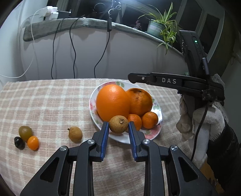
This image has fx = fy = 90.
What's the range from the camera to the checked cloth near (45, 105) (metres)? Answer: The depth is 0.173 m.
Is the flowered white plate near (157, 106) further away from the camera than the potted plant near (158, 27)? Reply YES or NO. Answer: NO
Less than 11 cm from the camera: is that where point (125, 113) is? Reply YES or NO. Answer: NO
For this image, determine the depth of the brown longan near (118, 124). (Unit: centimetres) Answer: 11.4 cm.
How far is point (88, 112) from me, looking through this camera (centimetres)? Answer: I'd estimate 20.3 cm.
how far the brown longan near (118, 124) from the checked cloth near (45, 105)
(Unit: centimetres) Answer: Close to 18.9 cm.
